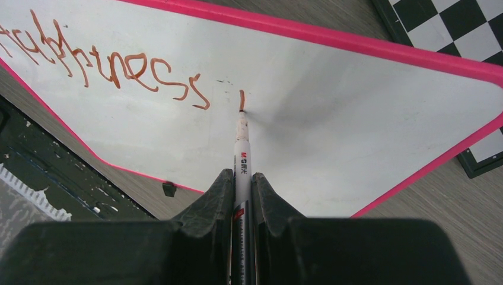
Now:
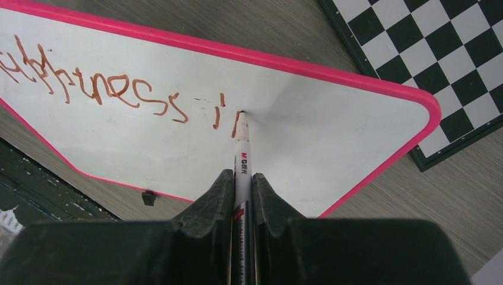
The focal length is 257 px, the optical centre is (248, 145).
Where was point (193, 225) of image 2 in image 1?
on the gripper
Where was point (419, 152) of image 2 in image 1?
[469, 156]
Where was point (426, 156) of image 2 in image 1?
[477, 161]
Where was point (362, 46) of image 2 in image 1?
[408, 32]
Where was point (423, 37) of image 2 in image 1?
[486, 20]
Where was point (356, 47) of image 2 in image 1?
[401, 33]
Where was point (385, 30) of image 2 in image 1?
[438, 13]
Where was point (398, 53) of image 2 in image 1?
[453, 41]
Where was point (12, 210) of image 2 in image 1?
[43, 191]
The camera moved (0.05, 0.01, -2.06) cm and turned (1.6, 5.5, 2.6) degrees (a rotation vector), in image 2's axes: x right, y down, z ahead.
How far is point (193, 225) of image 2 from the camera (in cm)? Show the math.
Same point in image 1: it moves with the camera, so can't triangulate
Estimated depth ≈ 7.3 cm
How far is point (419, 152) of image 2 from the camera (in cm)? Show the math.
Same point in image 1: (469, 156)
Lens distortion: small
Without the rotation = (469, 156) rotated by (-1.6, -5.5, -2.6) degrees = (430, 153)
Shift in x = 430 − 419 = 11 px
Pixels from centre = 430 − 248 = 182 px
Depth = (focal length × move right − pixels from centre × move ahead) ÷ shift = (257 × 0.05 − 182 × (-2.06)) ÷ 11 = (12.85 − (-374.92)) ÷ 11 = 387.77 ÷ 11 = 35.3 cm
